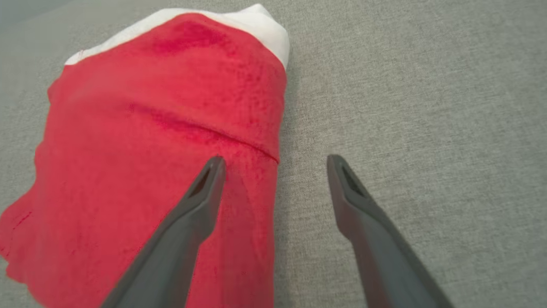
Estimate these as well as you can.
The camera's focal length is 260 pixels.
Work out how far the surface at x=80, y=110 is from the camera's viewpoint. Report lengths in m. 0.127
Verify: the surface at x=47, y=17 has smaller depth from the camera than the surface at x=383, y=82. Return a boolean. False
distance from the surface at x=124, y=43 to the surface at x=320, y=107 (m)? 0.125
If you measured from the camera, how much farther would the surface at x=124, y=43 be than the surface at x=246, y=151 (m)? 0.029
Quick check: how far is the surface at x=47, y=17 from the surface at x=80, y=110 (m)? 0.273
